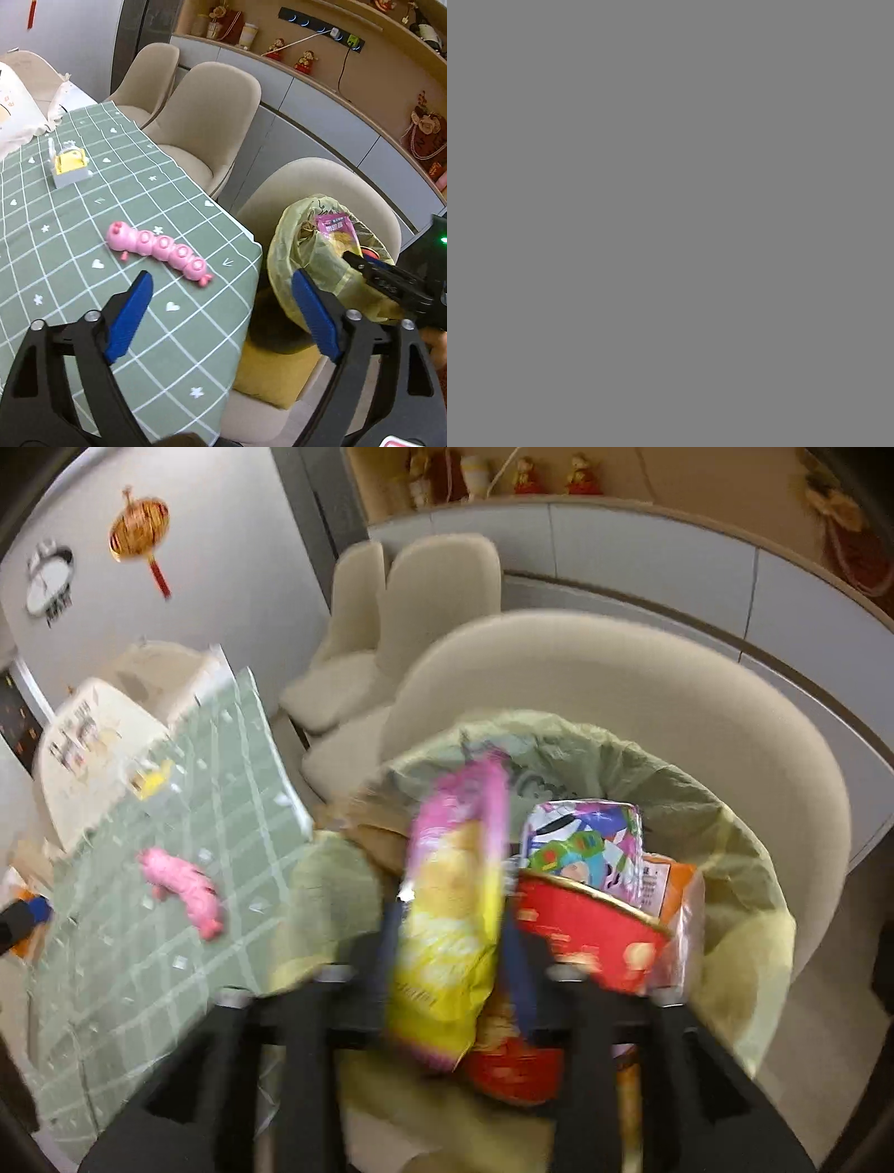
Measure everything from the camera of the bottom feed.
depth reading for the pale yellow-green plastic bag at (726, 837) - 13 cm.
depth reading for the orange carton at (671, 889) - 14 cm.
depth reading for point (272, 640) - 168 cm.
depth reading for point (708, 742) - 15 cm.
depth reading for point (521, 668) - 19 cm.
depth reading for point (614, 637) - 17 cm.
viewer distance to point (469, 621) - 64 cm.
